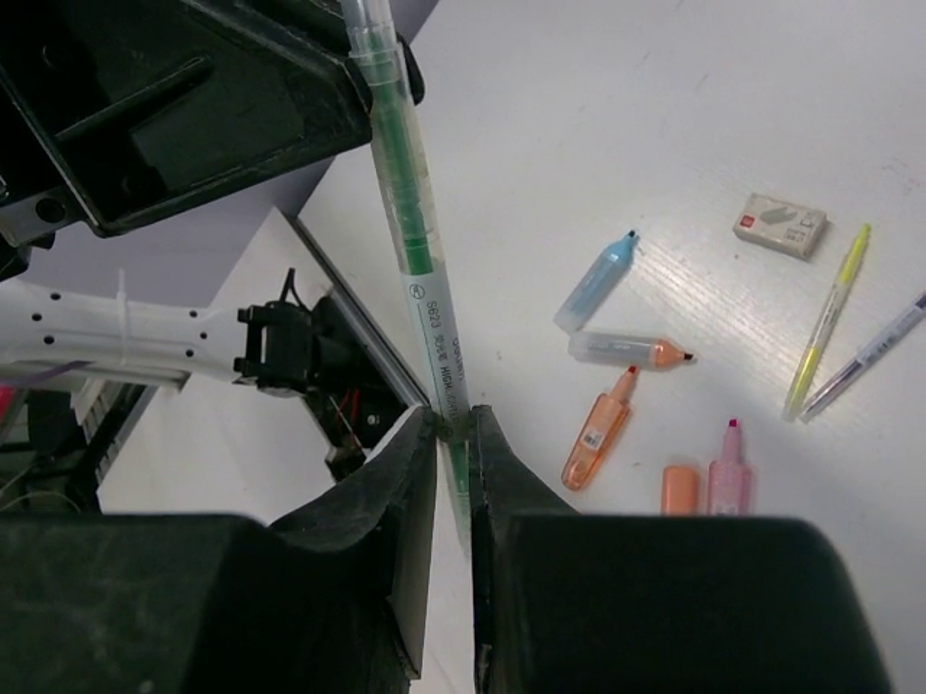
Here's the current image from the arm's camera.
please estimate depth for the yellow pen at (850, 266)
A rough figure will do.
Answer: 39cm
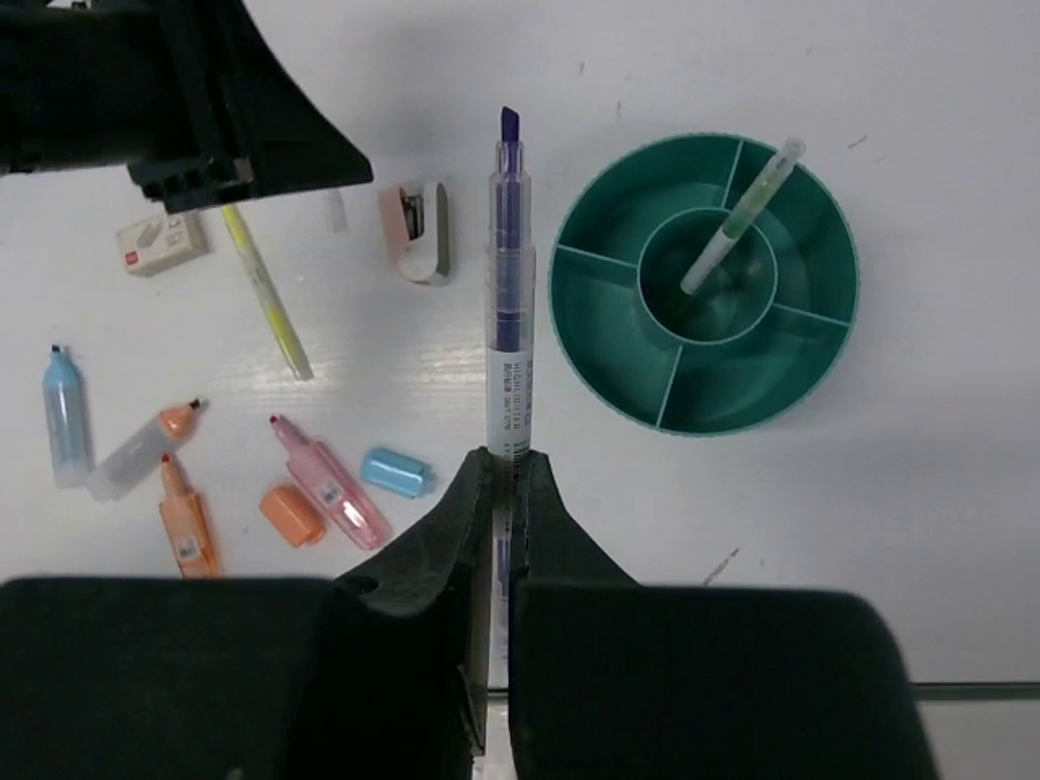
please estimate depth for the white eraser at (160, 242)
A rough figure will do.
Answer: 43cm
